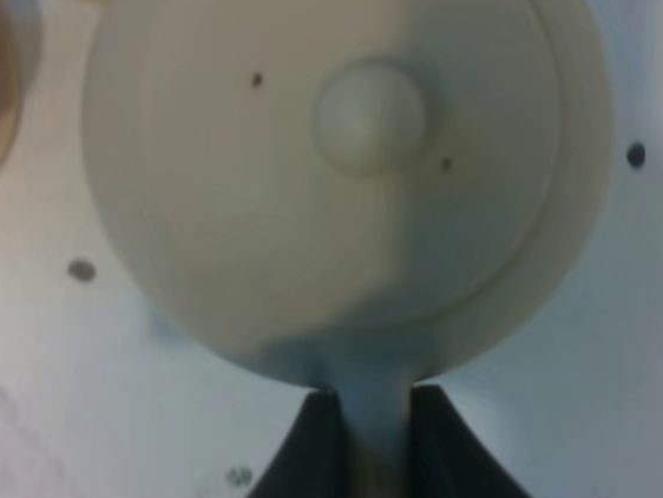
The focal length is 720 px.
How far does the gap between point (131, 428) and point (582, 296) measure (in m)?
0.136

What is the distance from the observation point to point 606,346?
0.721 feet

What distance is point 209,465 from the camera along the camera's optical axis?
0.206 meters

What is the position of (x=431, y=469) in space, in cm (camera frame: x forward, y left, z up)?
(9.2, -1.3, -2.8)

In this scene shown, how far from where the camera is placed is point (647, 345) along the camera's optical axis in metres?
0.223

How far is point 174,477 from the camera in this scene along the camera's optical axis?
0.205 metres

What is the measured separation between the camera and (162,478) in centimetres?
20.5

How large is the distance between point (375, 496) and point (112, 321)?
0.367 ft

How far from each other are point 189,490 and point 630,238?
0.149 metres

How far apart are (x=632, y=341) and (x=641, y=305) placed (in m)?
0.012

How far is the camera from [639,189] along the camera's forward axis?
0.214m

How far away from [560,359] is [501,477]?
13.9 centimetres

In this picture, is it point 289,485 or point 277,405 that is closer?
point 289,485

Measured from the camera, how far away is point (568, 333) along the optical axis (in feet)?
0.710

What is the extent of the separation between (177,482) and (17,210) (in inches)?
3.39

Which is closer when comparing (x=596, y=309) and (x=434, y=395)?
(x=434, y=395)

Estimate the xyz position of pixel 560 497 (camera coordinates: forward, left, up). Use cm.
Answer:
(22.4, -7.1, -7.7)

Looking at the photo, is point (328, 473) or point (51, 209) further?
point (51, 209)

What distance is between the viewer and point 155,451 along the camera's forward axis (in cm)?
20.3

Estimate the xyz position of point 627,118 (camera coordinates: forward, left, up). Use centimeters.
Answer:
(21.1, -8.7, 3.8)

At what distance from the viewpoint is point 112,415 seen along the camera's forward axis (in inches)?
7.87
